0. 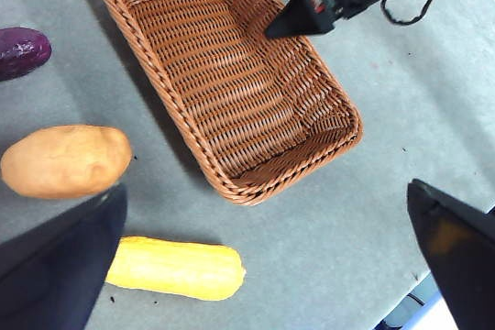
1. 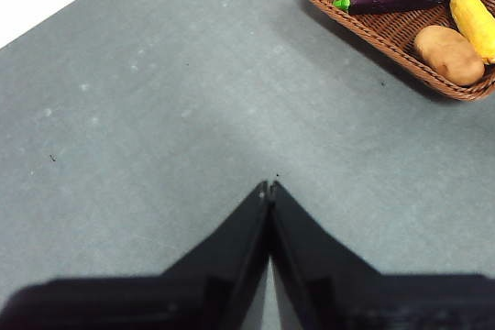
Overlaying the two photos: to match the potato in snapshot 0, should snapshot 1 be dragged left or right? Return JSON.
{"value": "left"}
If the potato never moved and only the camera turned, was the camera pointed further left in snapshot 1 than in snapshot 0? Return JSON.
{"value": "yes"}
